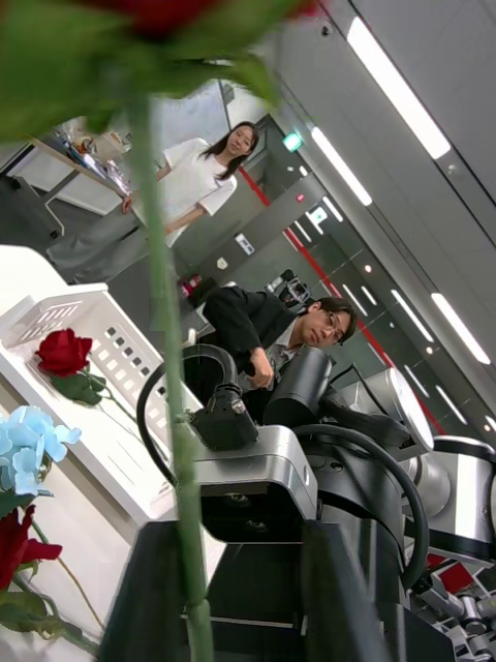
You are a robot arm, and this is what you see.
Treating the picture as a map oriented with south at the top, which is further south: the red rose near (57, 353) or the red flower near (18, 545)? the red rose
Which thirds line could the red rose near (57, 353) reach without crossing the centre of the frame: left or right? left
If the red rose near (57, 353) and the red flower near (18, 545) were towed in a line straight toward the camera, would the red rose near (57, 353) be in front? no
